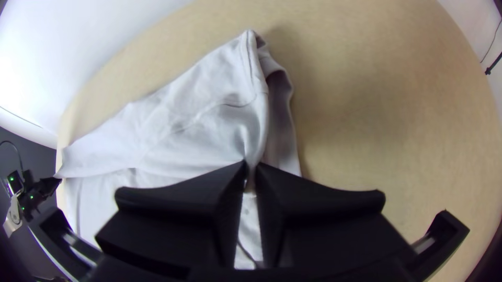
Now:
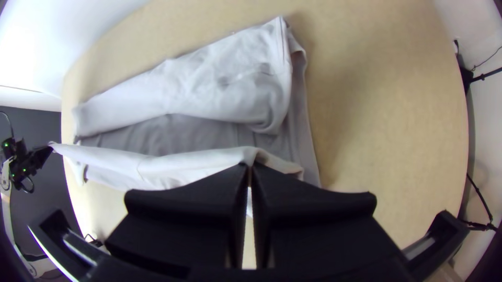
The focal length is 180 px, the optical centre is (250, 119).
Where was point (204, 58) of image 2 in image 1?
[162, 97]
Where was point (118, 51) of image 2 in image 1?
[99, 95]
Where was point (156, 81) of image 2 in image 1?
[118, 126]
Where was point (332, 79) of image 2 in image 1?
[332, 105]
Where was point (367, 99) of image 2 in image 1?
[387, 126]
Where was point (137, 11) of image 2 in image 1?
[119, 52]
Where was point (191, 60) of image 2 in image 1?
[149, 101]
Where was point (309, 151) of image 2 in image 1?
hidden
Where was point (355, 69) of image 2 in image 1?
[362, 86]
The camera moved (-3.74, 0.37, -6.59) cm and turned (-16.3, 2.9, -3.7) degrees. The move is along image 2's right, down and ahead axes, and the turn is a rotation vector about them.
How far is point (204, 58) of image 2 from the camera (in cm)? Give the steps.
In image 1: (162, 97)
Lens distortion: too large to triangulate
Depth ≈ 21.7 cm
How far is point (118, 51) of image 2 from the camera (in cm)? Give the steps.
In image 1: (99, 95)
Lens distortion: too large to triangulate
Depth ≈ 30.6 cm
